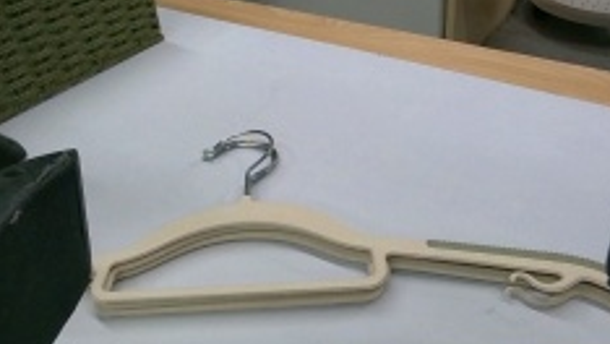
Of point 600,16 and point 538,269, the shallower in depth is point 538,269.
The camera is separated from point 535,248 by 31.3cm.
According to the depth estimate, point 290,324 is 28.6cm from the camera.
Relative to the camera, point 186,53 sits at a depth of 55.5cm.
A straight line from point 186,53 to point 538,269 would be 39.1cm long.
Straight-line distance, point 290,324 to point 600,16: 178.7cm.
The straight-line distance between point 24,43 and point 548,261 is 42.6cm.
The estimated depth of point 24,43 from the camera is 46.4cm.
